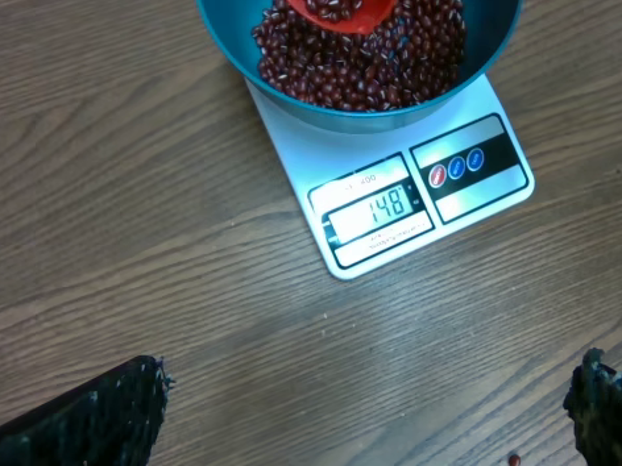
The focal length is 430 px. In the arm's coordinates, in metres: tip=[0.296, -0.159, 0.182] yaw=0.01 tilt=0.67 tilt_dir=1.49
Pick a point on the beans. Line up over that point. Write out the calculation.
Beans: at (393, 65)
Going straight down, the gripper lands at: (353, 340)
Error right in the image ≈ 0.021 m
Error up in the image ≈ 0.168 m
Image right, in the arm's axes = (cos(yaw), sin(yaw)) = (cos(0.01), sin(0.01)) = (1.000, 0.010)
Image up, in the arm's axes = (-sin(yaw), cos(yaw)) = (-0.010, 1.000)
Move = error right × image right + error up × image up = 0.021 × (1.000, 0.010) + 0.168 × (-0.010, 1.000) = (0.019, 0.168) m
Goal = tip + move = (0.296, -0.159) + (0.019, 0.168) = (0.315, 0.009) m
Distance to move = √(0.019² + 0.168²) = 0.169 m
Lined up before the move (within 0.02 m)? 0.169 ≥ 0.02, so no
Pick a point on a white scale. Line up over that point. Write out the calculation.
White scale: at (297, 170)
Going straight down, the gripper lands at: (353, 340)
Error right in the image ≈ -0.038 m
Error up in the image ≈ 0.108 m
Image right, in the arm's axes = (cos(yaw), sin(yaw)) = (cos(0.01), sin(0.01)) = (1.000, 0.010)
Image up, in the arm's axes = (-sin(yaw), cos(yaw)) = (-0.010, 1.000)
Move = error right × image right + error up × image up = -0.038 × (1.000, 0.010) + 0.108 × (-0.010, 1.000) = (-0.039, 0.108) m
Goal = tip + move = (0.296, -0.159) + (-0.039, 0.108) = (0.257, -0.051) m
Distance to move = √((-0.039)² + 0.108²) = 0.115 m
Lined up before the move (within 0.02 m)? 0.115 ≥ 0.02, so no
